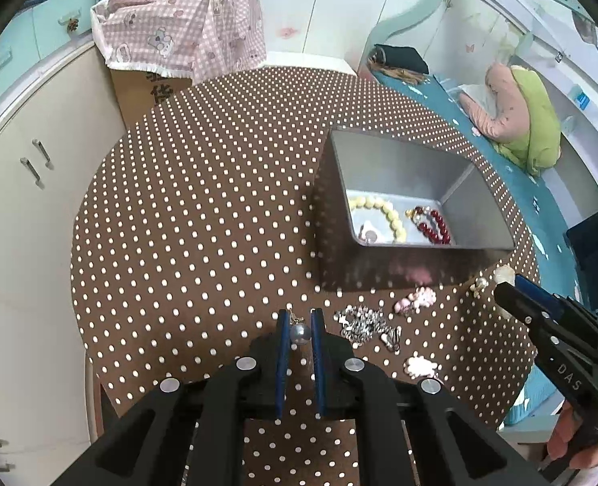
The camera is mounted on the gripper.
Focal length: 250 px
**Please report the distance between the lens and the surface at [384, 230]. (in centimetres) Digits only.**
20.1

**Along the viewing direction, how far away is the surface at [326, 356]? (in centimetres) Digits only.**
8.1

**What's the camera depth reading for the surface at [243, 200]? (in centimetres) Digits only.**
20.4

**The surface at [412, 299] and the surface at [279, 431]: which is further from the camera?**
surface at [412, 299]

